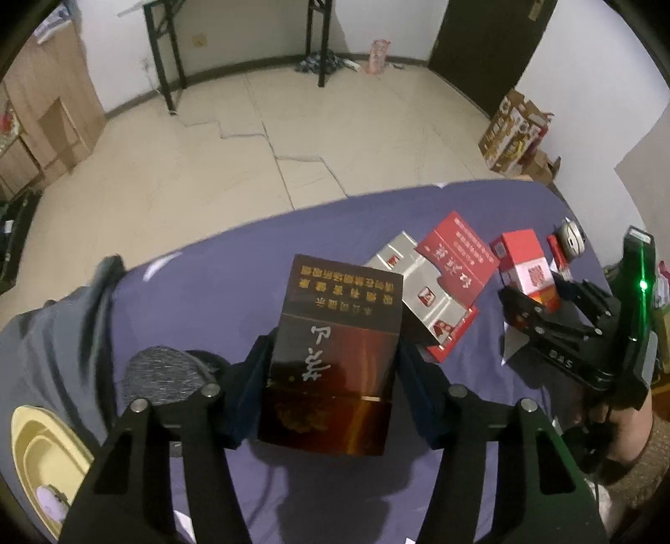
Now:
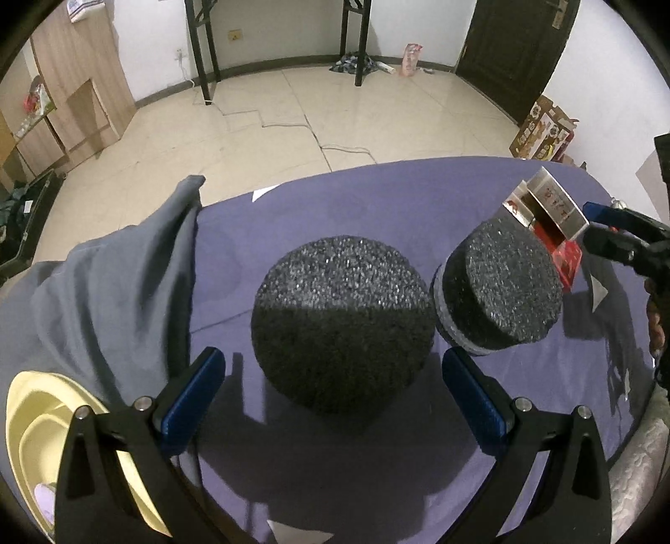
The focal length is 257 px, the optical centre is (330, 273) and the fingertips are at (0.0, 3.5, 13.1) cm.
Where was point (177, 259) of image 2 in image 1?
[99, 334]
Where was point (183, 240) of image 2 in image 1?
[102, 318]
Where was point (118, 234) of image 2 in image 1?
[66, 304]
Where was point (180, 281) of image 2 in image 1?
[101, 354]
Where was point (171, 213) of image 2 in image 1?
[93, 296]
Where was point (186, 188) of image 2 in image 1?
[102, 271]
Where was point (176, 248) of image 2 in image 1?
[98, 325]
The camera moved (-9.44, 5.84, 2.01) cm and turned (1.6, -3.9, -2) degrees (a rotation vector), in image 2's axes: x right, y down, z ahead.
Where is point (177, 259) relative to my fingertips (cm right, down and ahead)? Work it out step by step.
Same point in image 1: (99, 334)
Lens distortion: too large to triangulate
Depth ~ 14.0 cm
Right of the camera ~ -9.6 cm
Down from the camera ~ -0.9 cm
From the fingertips = (right, down, depth) - fingertips = (-9.6, -0.9, 14.0) - (0.0, 3.5, 13.1) = (-9.6, -4.4, 0.9) cm
If I closed now, would that point be between the fingertips? no
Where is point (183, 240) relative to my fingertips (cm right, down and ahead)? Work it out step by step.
Same point in image 1: (102, 318)
Lens distortion: too large to triangulate
Depth ~ 14.7 cm
Right of the camera ~ -9.7 cm
Down from the camera ~ -2.1 cm
From the fingertips = (right, down, depth) - fingertips = (-9.7, -2.1, 14.7) - (0.0, 3.5, 13.1) = (-9.7, -5.6, 1.6) cm
If I closed now, would that point be between the fingertips? no
